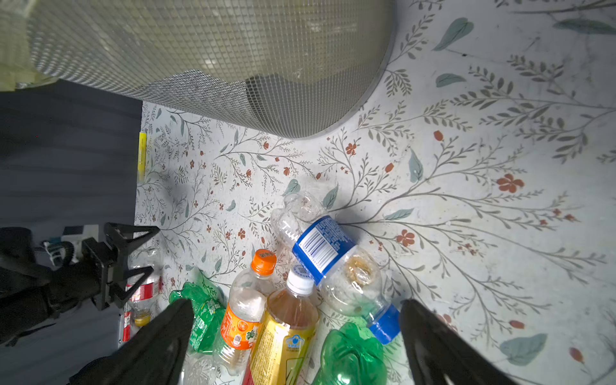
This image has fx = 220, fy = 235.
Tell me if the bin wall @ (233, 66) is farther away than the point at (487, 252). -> nope
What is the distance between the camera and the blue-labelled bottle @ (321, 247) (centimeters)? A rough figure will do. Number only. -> 21
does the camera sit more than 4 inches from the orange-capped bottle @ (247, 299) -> yep
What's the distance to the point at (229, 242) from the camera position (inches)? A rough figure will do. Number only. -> 15
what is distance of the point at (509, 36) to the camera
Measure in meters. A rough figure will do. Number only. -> 0.18
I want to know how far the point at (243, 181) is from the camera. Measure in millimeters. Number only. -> 356
